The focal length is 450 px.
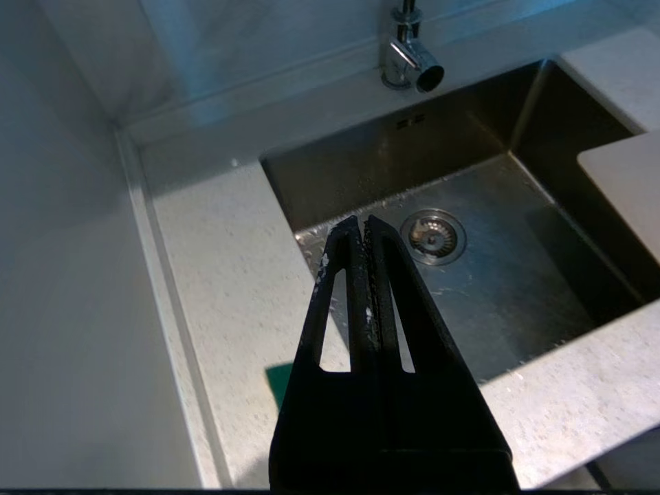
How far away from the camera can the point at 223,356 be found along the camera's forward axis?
0.500m

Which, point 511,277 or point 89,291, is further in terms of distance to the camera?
point 511,277

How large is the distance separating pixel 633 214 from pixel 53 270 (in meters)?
0.623

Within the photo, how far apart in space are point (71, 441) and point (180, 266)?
0.340m

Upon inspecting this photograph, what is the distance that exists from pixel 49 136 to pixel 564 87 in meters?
0.748

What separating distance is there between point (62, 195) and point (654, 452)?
3.437 feet

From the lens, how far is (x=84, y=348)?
287mm

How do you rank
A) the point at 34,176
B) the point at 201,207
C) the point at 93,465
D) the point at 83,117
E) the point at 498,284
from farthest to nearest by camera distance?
the point at 498,284 → the point at 201,207 → the point at 83,117 → the point at 34,176 → the point at 93,465

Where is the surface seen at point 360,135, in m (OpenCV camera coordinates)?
(0.047, -0.174, 0.700)

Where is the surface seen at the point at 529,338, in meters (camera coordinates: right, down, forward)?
(0.317, 0.145, 0.715)

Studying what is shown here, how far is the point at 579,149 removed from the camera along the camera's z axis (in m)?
0.760

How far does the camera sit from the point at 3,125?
29.0cm

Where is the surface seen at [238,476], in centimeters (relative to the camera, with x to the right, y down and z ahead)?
(-9.0, 22.6, 43.8)

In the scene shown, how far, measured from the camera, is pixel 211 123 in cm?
68.4

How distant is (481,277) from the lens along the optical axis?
0.773 metres

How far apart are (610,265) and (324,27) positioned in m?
0.597

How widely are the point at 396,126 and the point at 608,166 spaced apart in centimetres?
30.3

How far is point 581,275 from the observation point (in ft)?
2.484

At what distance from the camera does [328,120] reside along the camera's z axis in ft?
2.246

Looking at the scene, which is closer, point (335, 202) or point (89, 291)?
point (89, 291)

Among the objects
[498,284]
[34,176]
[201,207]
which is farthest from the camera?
[498,284]

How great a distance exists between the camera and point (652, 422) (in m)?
0.435
